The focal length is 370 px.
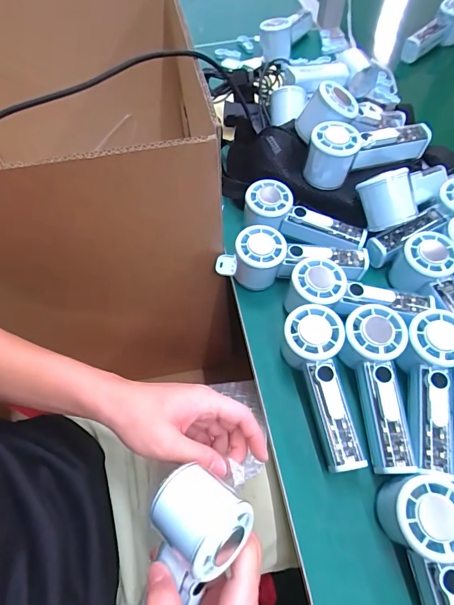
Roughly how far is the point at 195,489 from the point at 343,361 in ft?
0.678

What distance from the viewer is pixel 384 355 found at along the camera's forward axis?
0.351 metres

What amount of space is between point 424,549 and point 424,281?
0.825 feet

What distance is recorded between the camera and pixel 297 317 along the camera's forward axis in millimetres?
370

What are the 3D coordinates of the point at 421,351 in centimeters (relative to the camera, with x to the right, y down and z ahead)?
(18.4, 4.6, 35.2)

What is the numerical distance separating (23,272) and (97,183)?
176 millimetres

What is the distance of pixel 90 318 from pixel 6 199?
8.66 inches

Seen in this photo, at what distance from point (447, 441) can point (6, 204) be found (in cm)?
46.0

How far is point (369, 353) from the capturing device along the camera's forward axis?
0.353m

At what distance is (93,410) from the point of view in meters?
0.310

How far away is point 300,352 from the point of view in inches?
14.10

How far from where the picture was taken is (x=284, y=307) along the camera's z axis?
0.444 metres

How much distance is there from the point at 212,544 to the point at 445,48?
916mm

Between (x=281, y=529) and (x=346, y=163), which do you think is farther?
(x=346, y=163)

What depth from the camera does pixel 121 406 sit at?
1.001 feet

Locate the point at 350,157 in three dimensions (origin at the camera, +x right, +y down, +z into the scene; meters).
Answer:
(0.147, -0.172, 0.442)

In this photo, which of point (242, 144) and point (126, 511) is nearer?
point (126, 511)

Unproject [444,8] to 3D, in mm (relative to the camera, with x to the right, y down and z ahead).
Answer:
(399, -540, 684)

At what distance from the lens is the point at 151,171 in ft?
1.124

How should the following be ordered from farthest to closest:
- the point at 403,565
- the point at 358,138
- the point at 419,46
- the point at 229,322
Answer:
the point at 419,46
the point at 229,322
the point at 358,138
the point at 403,565

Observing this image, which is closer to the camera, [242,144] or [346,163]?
[346,163]

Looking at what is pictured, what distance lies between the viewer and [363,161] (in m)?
0.457

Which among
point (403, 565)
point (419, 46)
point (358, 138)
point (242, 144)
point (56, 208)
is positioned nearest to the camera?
point (403, 565)
